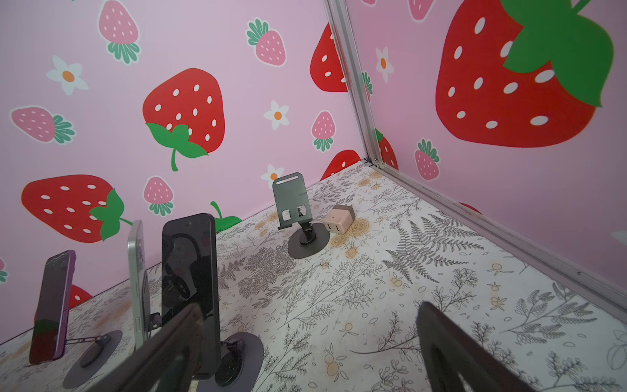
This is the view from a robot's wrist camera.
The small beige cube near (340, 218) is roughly 42 mm across.
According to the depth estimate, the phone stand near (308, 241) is 394 mm from the camera.
